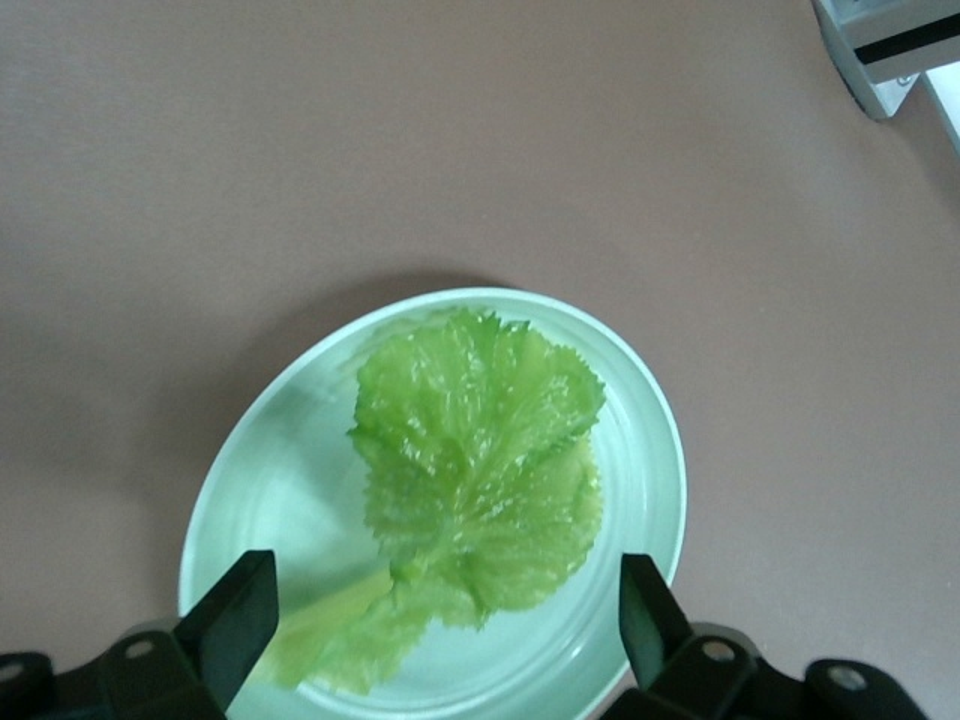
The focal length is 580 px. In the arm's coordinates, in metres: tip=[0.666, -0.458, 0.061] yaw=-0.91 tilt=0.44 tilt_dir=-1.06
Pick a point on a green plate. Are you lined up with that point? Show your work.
Green plate: at (281, 491)
Where the gripper would land: (394, 517)
Gap right in the picture: about -0.038 m
Gap up in the picture: about 0.014 m
Picture right, in the arm's axes = (cos(yaw), sin(yaw)) = (cos(-0.91), sin(-0.91)) = (0.614, -0.790)
Picture up, in the arm's axes = (-sin(yaw), cos(yaw)) = (0.790, 0.614)
Move = gap right * picture right + gap up * picture up = -0.038 * (0.614, -0.790) + 0.014 * (0.790, 0.614) = (-0.012, 0.039) m
Goal = tip + move = (0.666, -0.458) + (-0.012, 0.039) = (0.654, -0.419) m
Distance to move = sqrt((-0.012)^2 + 0.039^2) = 0.041 m
Lined up (within 0.02 m)? 0.041 >= 0.02, so no
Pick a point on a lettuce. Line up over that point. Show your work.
Lettuce: at (474, 416)
Where the gripper would land: (394, 517)
Gap right in the picture: about 0.031 m
Gap up in the picture: about 0.034 m
Picture right, in the arm's axes = (cos(yaw), sin(yaw)) = (cos(-0.91), sin(-0.91)) = (0.614, -0.790)
Picture up, in the arm's axes = (-sin(yaw), cos(yaw)) = (0.790, 0.614)
Move = gap right * picture right + gap up * picture up = 0.031 * (0.614, -0.790) + 0.034 * (0.790, 0.614) = (0.046, -0.004) m
Goal = tip + move = (0.666, -0.458) + (0.046, -0.004) = (0.712, -0.462) m
Distance to move = sqrt(0.046^2 + (-0.004)^2) = 0.046 m
Lined up before the move (within 0.02 m)? 0.046 >= 0.02, so no
